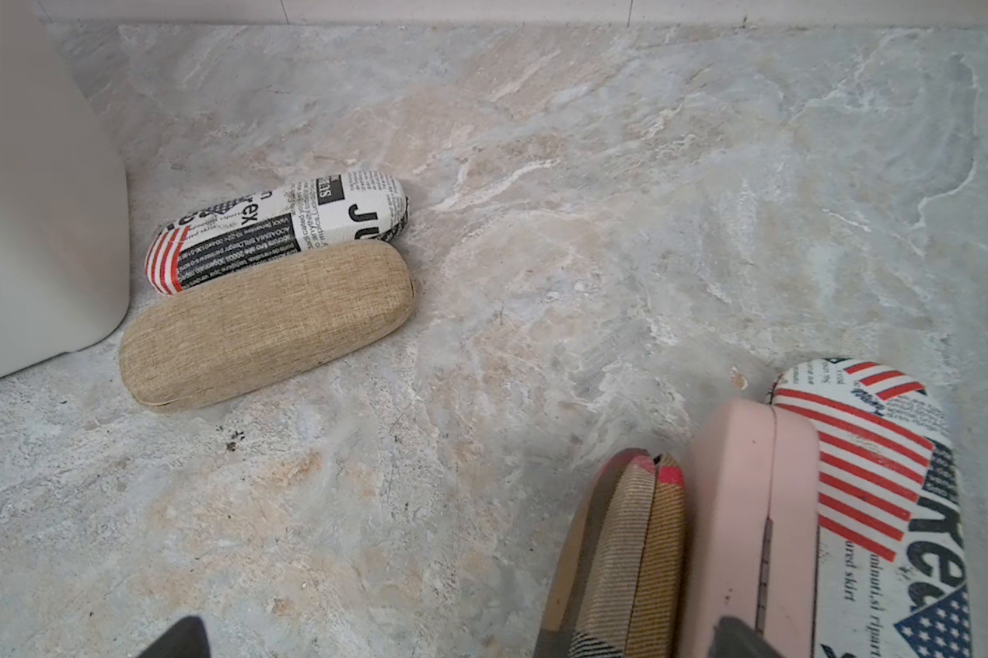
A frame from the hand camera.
Along the approach vector, what's the offset from the TCP to the plaid case at 610,615?
5.0cm.
Is the tan case at 268,324 leftwards compared to the claw? (yes/no)
Yes.
How far off is the newspaper case at 277,228 from the fingertips in each gripper direction?
10.5cm left; 0.6cm up; 24.0cm forward.
What forward distance along the gripper's axis separates the fingertips from the tan case at 268,324?
18.6cm.
